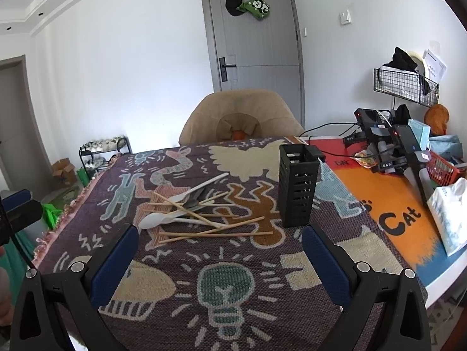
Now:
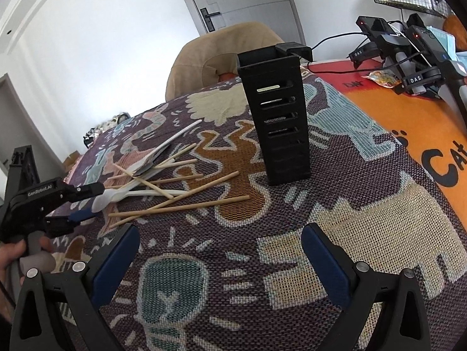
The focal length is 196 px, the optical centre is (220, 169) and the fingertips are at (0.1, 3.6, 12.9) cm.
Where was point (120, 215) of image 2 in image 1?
[168, 235]
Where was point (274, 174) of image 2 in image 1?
[288, 221]
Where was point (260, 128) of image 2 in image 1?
[290, 196]
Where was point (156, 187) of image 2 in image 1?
[205, 219]
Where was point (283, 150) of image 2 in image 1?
[296, 208]
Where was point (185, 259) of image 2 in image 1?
[235, 266]
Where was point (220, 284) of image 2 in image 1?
[261, 278]
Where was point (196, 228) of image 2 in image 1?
[238, 248]
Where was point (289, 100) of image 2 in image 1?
[308, 182]
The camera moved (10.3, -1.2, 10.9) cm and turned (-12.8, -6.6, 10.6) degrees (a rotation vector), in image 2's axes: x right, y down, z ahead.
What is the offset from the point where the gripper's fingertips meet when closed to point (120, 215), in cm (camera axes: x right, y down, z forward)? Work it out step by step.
Same point in image 1: (168, 235)
Lens distortion: too large to triangulate
Depth ≈ 23.2 cm
Right of the camera ≈ -13.4 cm
Down from the camera ≈ 6.2 cm
Offset = (right, down, depth) - fingertips = (-13.4, 6.2, 23.2) - (0.1, 3.6, 12.9) = (-13.5, 2.6, 10.3) cm
Between the fingers? no
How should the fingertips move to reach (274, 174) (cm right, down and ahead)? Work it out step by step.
Same point in image 1: (288, 221)
Lens distortion: too large to triangulate
Depth ≈ 18.5 cm
Right of the camera = (x - centre x) × depth / focal length = (274 - 220) × 18.5 / 196 = 5.1 cm
Down from the camera = (y - centre y) × depth / focal length = (174 - 169) × 18.5 / 196 = 0.5 cm
Offset = (right, down, depth) - fingertips = (5.1, 0.5, 18.5) - (0.1, 3.6, 12.9) = (5.0, -3.1, 5.6) cm
Between the fingers? no
